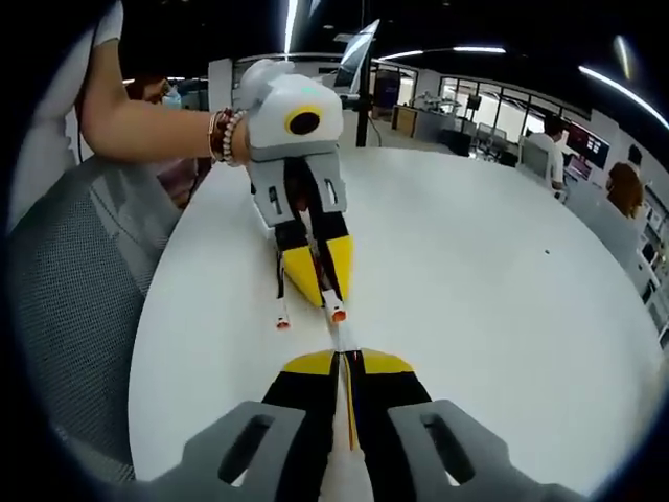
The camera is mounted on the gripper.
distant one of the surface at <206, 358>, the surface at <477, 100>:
The surface at <477, 100>
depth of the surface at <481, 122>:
3.49 meters
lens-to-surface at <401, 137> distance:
3.86 meters
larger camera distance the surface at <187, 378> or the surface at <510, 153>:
The surface at <510, 153>
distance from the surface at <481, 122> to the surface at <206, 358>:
5.49 meters
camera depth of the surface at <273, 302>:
0.19 meters
